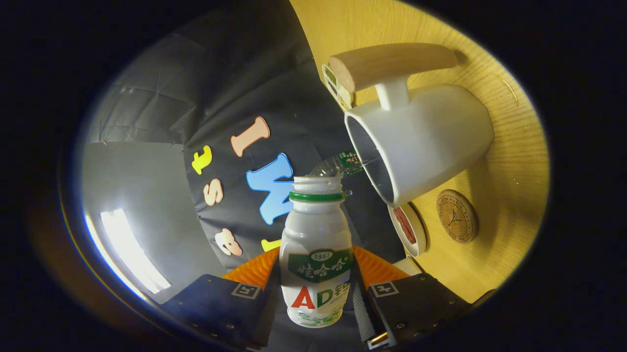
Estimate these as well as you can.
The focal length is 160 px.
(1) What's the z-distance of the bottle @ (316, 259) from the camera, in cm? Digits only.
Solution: 9.1
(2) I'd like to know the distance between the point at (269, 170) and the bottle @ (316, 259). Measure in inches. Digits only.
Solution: 32.1
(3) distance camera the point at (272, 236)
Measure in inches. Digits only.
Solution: 32.3
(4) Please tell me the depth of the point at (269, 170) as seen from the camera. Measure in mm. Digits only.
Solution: 850
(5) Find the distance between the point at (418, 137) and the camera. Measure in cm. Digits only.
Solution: 6.2
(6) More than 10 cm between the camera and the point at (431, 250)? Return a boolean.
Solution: True
